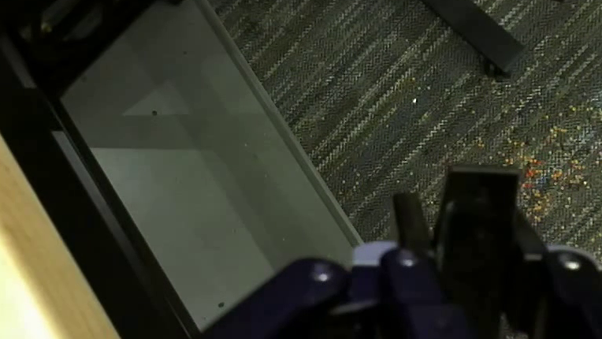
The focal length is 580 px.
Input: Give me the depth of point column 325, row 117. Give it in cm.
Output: 128.6 cm
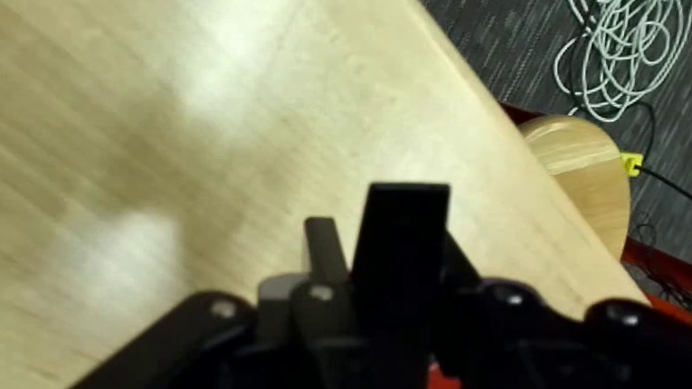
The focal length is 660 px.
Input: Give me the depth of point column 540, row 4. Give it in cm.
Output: 179.3 cm
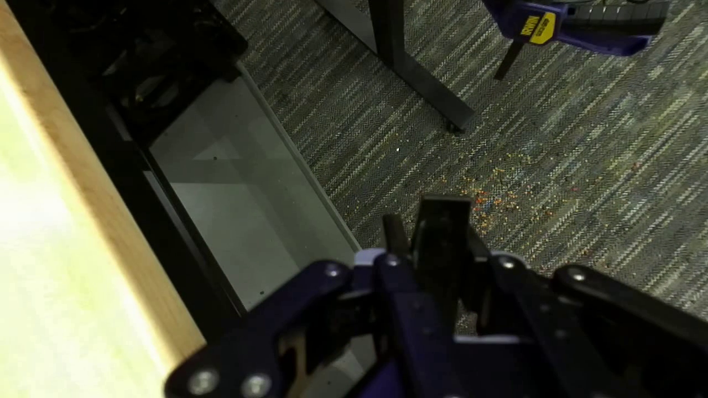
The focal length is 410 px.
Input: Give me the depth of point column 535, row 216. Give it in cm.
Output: 118.5 cm
